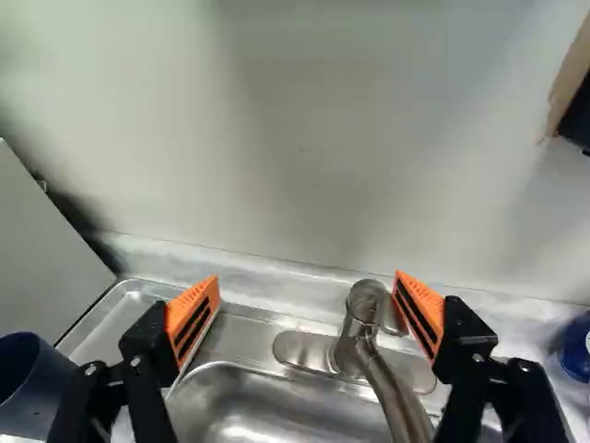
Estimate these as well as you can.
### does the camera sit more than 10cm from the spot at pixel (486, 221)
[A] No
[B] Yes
[B] Yes

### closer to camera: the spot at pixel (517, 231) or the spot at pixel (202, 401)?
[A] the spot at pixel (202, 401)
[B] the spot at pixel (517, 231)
[B] the spot at pixel (517, 231)

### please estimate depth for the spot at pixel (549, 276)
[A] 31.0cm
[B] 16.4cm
[A] 31.0cm

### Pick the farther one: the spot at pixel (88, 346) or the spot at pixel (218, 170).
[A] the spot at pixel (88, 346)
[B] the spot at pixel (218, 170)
[A] the spot at pixel (88, 346)

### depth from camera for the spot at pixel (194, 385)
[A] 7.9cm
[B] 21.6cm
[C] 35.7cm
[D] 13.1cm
[C] 35.7cm

